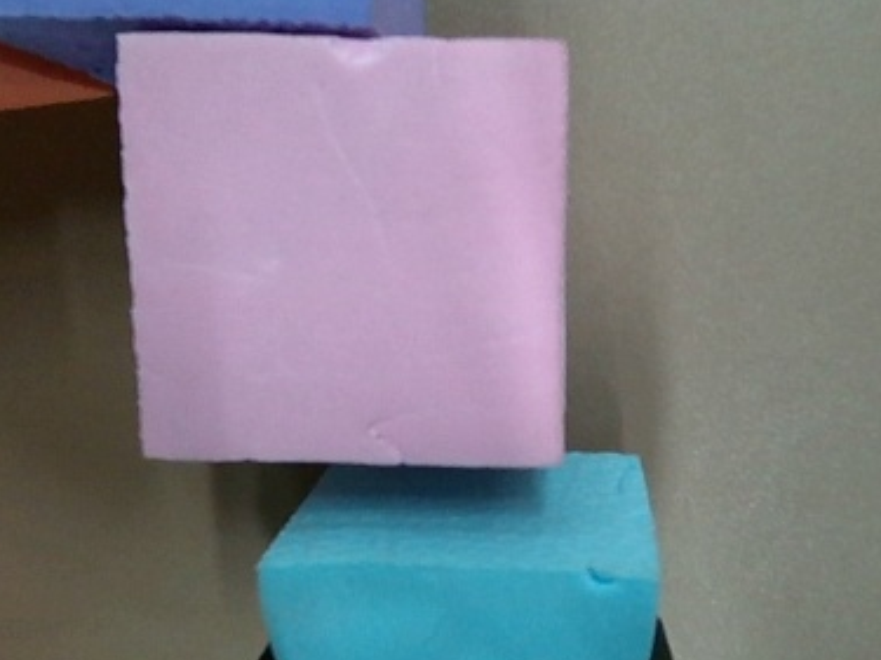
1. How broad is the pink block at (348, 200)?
Roughly 5.8cm.
